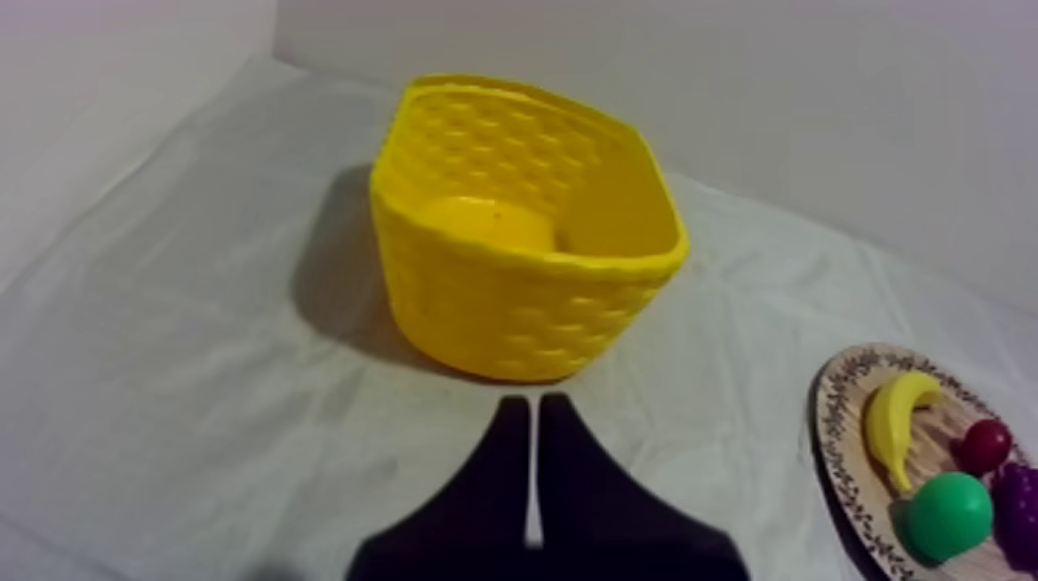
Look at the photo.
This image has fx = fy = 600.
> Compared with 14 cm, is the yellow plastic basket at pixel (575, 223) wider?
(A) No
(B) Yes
(B) Yes
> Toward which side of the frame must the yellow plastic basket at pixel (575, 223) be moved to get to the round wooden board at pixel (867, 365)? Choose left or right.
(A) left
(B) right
(B) right
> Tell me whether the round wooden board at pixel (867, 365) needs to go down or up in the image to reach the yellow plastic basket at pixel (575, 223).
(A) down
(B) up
(B) up
